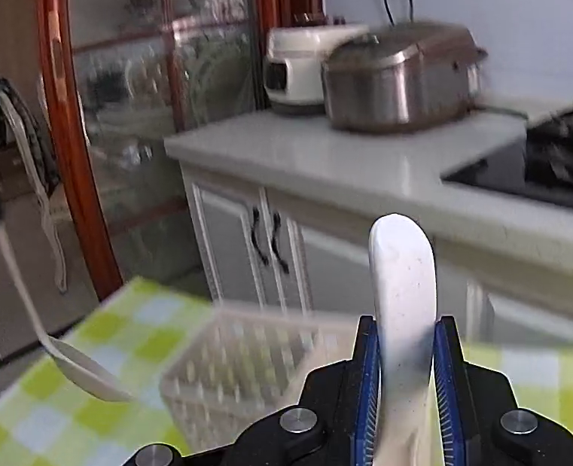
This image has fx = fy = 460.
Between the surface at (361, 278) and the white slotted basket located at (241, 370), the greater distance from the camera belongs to the surface at (361, 278).
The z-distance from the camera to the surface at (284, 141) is 951mm.
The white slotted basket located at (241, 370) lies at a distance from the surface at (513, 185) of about 436mm.
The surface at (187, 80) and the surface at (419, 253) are 1338mm apart.
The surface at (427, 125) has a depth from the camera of 867mm.
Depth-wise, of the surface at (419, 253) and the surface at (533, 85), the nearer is the surface at (419, 253).
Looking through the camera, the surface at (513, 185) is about 555mm away.
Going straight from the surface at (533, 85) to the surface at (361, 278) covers 631mm.
